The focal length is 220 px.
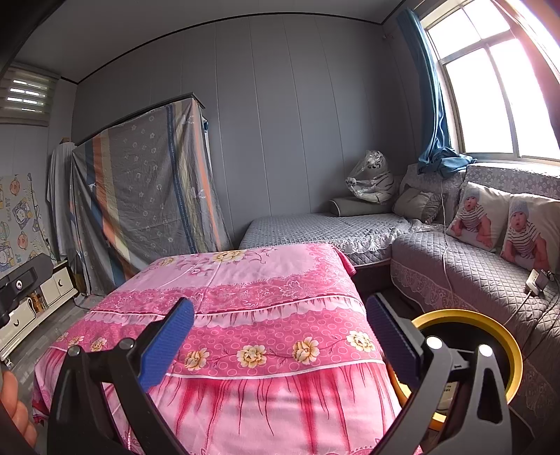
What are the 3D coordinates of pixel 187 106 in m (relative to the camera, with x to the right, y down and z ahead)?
(-0.715, -1.018, 1.327)

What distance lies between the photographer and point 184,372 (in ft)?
0.83

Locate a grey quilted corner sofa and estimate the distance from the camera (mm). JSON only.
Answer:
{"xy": [455, 266], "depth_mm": 659}

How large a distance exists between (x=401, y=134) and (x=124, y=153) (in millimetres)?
2791

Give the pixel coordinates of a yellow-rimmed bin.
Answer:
(504,336)

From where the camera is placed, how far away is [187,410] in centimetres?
18.5

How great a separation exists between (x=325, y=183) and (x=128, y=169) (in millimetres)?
1837

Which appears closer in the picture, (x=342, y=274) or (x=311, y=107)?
(x=342, y=274)

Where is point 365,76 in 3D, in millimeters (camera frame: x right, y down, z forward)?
(964, -1807, 1764)

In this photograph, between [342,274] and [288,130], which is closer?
[342,274]

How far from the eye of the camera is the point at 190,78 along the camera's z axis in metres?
1.67

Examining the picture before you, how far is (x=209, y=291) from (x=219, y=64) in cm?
232.2

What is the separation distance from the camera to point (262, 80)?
1.75 m

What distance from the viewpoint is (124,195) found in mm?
1454

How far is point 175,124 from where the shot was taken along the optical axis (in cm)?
135.7

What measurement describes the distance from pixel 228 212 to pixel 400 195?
1.71 meters

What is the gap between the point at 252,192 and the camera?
205.3 centimetres

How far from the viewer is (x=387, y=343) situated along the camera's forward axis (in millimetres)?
81

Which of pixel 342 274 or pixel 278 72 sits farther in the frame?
pixel 278 72
